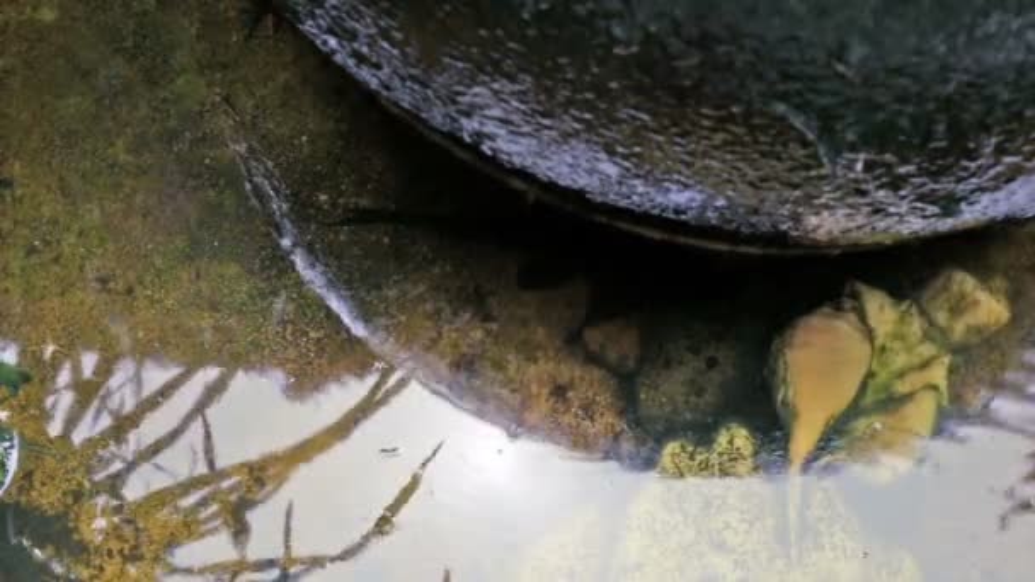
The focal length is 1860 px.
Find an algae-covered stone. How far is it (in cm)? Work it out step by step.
Position in the image: (817, 375)
Opposite edges: (790, 465), (840, 310)
Size in the image = √((840 − 790)² + (465 − 310)²) = 163 px
True size ≈ 16.0 cm
Depth = focal length × true size / size in the image = 1860 × 16.0 / 163 = 182.6 cm
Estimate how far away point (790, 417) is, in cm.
184.3
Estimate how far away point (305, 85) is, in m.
1.949
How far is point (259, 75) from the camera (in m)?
1.954
